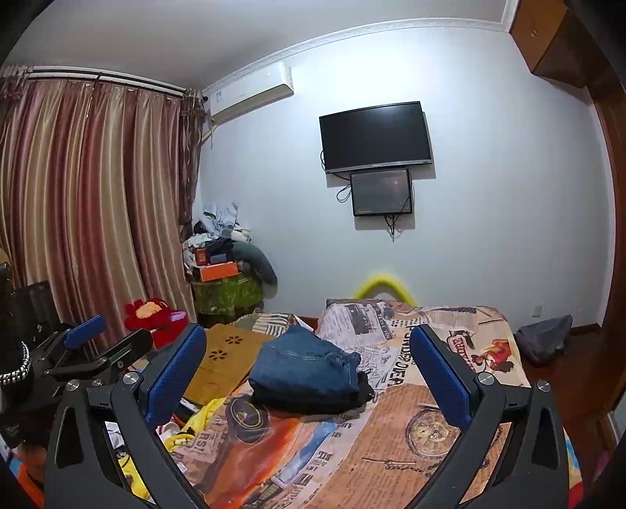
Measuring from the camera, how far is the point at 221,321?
176.4 centimetres

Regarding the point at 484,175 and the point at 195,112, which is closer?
the point at 484,175

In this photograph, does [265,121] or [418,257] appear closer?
[418,257]

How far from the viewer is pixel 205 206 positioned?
2.15m

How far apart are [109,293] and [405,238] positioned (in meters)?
2.04

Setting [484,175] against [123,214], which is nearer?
[484,175]

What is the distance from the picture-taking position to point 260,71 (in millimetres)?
1520

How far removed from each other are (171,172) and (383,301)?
1966 millimetres

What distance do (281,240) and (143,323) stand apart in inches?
47.65

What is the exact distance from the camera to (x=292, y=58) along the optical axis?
59.72 inches

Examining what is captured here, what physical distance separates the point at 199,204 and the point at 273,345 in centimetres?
200.0

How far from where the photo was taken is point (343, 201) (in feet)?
5.35

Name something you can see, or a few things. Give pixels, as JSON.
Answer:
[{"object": "grey bag", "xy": [544, 341]}]

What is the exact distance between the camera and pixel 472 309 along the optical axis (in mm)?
779

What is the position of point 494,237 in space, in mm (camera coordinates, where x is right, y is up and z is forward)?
(1236, 143, 1219)

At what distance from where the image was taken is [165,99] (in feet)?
5.26

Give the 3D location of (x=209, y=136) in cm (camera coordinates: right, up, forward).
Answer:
(-95.3, 122.1, 204.0)

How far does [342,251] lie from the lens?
170.7cm
